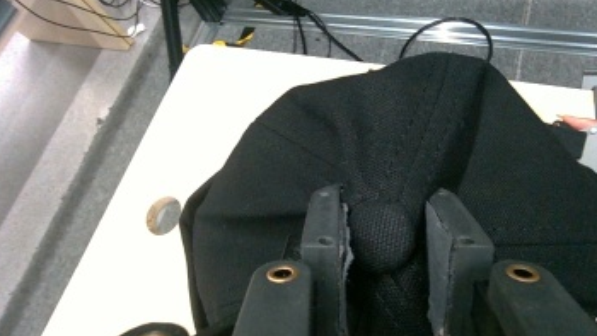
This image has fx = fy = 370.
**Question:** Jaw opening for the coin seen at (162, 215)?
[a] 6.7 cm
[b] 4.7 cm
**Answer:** [b]

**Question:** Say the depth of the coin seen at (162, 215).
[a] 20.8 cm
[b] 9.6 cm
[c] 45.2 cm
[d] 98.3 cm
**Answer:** [c]

